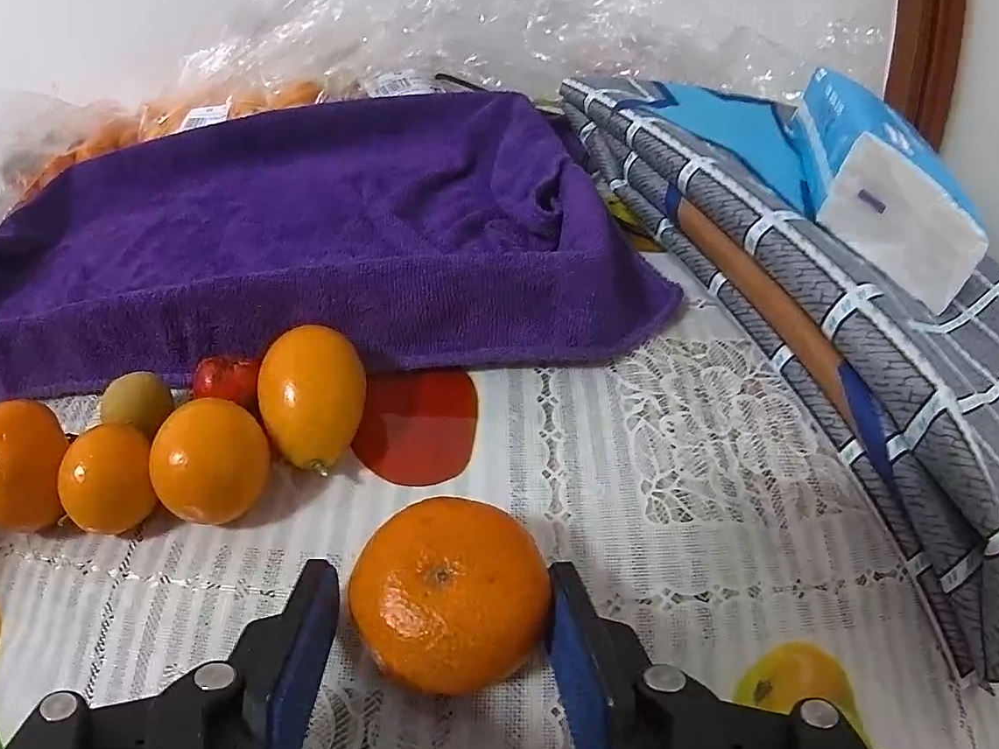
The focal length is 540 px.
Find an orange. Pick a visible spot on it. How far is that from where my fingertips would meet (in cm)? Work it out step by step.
Where the fingertips would meet: at (443, 586), depth: about 12.9 cm
Orange: at (451, 586), depth: about 9.8 cm
Ahead = object depth - fingertip depth = 9.8 - 12.9 = -3.1 cm
Right of the fingertips: about 0.1 cm
Down from the fingertips: about -0.9 cm
Straight-line distance = sqrt(ahead^2 + right^2 + down^2) = sqrt((-3.1)^2 + 0.1^2 + (-0.9)^2) = 3.2 cm
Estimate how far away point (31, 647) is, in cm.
11.7
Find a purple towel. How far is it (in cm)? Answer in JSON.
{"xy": [431, 227], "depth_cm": 22.6}
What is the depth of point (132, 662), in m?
0.116
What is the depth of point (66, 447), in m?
0.138
